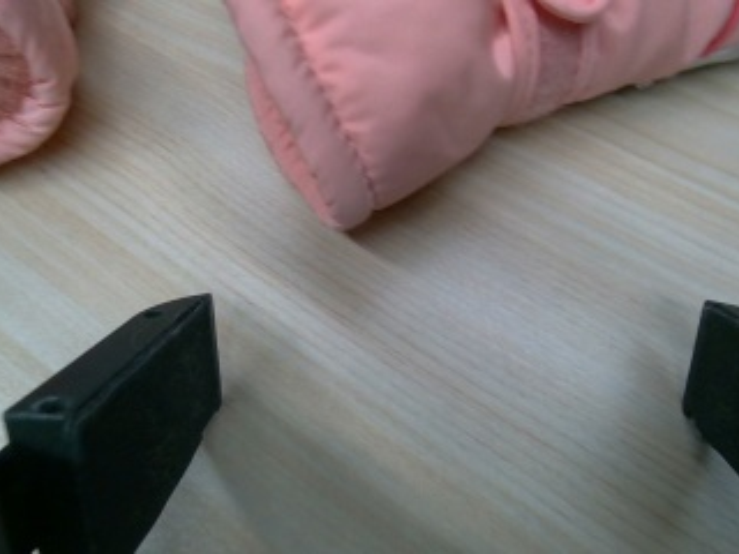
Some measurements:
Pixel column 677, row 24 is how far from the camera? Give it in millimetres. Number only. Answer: 104
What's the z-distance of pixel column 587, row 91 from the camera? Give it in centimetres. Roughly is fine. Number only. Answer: 11
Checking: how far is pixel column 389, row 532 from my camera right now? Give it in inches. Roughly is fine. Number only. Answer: 4
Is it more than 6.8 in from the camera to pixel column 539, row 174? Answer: No.
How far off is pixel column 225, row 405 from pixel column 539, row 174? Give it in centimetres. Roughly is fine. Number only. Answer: 9
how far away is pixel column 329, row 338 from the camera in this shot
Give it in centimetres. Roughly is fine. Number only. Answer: 11
